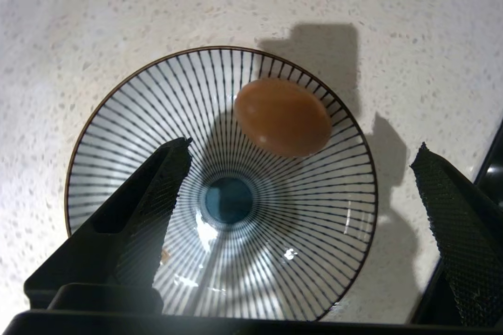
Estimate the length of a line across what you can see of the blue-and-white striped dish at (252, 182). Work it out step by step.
True size: about 18.2 cm
Edges: (68, 174), (376, 189)
Size in pixels = sqrt((376 - 68)^2 + (189 - 174)^2) = 308 px
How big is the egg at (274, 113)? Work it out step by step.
True size: about 5.9 cm
Edges: (237, 95), (328, 140)
Size in pixels = sqrt((328 - 237)^2 + (140 - 95)^2) = 102 px
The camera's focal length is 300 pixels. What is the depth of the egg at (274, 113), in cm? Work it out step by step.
Depth = focal length * true size / size in pixels = 300 * 5.9 / 102 = 17.4 cm
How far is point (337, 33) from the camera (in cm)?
21.1
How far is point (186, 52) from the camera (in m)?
0.17
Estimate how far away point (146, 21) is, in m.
0.20
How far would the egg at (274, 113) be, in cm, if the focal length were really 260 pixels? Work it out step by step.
Depth = focal length * true size / size in pixels = 260 * 5.9 / 102 = 15.0 cm
